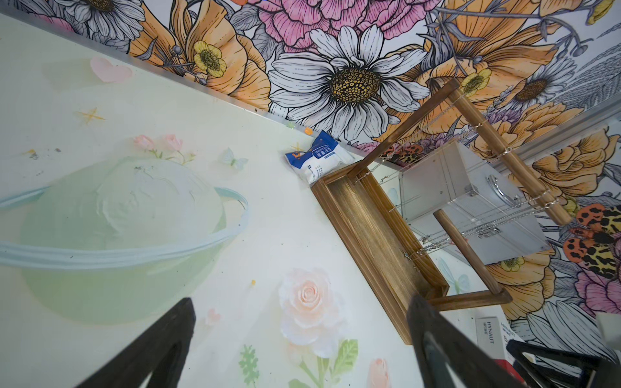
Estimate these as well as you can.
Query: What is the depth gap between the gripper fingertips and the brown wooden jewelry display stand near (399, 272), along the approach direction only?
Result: 257 mm
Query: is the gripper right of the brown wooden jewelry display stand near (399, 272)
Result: No
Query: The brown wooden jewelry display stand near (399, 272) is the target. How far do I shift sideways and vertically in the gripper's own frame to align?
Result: 194 mm right, 253 mm down
